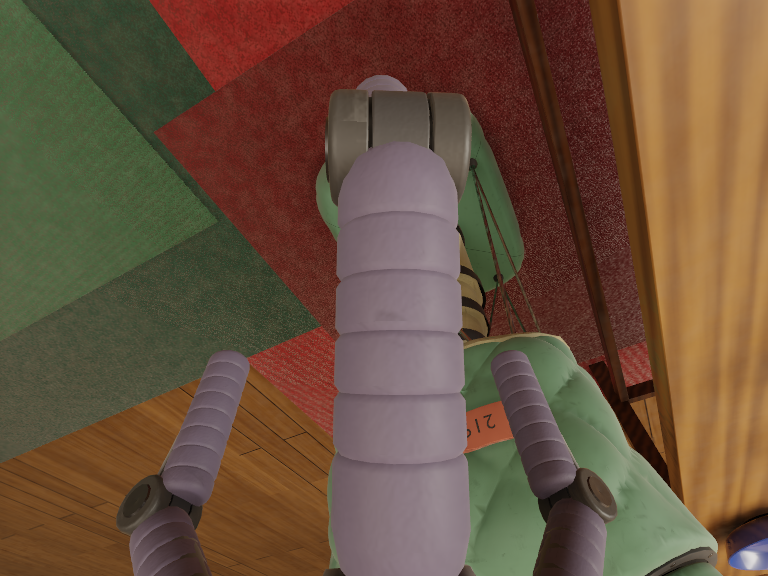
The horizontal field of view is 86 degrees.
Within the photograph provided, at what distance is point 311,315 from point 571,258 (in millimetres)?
881

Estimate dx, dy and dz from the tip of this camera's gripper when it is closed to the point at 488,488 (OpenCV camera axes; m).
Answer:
(0.101, 0.185, 0.252)

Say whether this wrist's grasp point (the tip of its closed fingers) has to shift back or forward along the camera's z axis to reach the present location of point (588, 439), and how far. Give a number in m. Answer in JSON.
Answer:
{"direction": "forward", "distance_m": 0.248}

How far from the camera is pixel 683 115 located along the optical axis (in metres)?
0.339

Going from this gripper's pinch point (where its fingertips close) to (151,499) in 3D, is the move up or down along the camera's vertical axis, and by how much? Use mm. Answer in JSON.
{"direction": "down", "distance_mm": 49}

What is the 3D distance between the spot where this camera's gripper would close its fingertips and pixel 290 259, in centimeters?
117.8

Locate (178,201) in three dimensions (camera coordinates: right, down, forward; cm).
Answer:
(-57.1, -24.0, 113.6)

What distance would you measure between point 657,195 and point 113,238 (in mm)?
1331

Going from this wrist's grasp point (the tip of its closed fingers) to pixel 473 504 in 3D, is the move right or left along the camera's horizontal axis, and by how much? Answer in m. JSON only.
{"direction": "right", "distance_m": 0.086}

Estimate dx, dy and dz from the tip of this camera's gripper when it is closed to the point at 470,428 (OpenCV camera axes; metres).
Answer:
(0.093, 0.142, 0.292)

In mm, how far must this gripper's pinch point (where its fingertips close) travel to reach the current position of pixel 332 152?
88

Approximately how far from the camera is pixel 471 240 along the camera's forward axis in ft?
3.430

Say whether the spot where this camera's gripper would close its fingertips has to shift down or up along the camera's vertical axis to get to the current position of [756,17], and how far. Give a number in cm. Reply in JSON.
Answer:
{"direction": "up", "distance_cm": 20.0}

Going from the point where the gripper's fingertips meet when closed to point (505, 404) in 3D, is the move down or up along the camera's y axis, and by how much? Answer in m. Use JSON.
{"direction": "down", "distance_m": 0.035}

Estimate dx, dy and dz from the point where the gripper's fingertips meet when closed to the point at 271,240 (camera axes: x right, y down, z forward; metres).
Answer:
(-0.334, -0.145, 1.094)

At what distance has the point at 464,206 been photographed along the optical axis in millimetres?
985

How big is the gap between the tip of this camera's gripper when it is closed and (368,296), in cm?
9.1

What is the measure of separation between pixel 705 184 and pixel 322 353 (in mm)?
1326

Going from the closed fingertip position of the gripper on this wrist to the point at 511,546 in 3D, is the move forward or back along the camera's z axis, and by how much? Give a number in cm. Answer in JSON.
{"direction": "forward", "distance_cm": 22.0}

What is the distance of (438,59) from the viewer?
94.4cm
